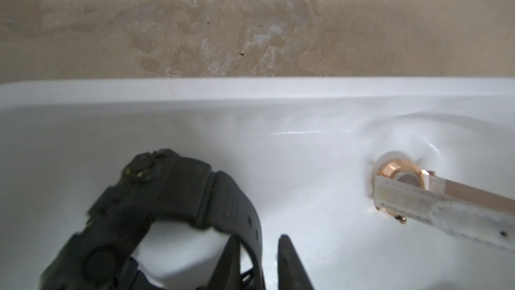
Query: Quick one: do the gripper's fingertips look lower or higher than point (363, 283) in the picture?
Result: Higher.
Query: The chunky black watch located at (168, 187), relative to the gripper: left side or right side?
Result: Left.
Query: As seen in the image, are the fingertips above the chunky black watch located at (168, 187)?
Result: No.
